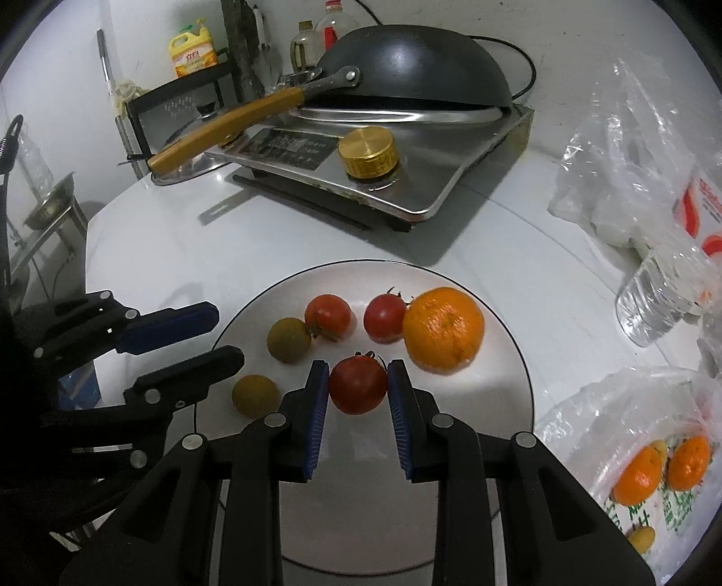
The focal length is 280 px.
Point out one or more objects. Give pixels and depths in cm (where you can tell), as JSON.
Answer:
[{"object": "yellow-green fruit", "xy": [289, 339], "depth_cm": 15.1}, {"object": "gold knob", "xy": [368, 153], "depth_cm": 15.9}, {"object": "printed bag", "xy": [677, 501]}, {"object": "white plate", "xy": [368, 503], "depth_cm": 11.1}, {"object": "induction cooker", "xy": [420, 180], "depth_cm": 17.0}, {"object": "small yellow fruit", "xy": [255, 396], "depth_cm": 13.3}]

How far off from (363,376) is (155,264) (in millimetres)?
278

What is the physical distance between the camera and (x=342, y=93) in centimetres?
25.9

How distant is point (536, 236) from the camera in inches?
9.20

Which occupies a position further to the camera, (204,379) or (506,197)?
(506,197)

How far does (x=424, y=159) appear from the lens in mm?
180

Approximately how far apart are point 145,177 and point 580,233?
81.9 centimetres

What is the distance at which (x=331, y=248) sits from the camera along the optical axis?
9.38 inches

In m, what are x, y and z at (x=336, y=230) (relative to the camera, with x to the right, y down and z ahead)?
(-0.019, -0.060, 0.254)

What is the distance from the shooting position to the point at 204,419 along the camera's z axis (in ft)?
0.399

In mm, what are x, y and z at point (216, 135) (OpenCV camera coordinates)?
(-138, -156, 215)

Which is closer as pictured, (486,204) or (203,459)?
(203,459)

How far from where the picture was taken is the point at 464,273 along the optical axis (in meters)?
0.209

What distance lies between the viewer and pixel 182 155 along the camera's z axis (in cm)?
20.2

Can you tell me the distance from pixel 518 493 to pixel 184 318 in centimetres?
15.3

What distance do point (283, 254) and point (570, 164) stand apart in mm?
305

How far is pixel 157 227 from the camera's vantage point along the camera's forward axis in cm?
30.5

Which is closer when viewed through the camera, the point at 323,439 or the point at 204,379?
the point at 204,379
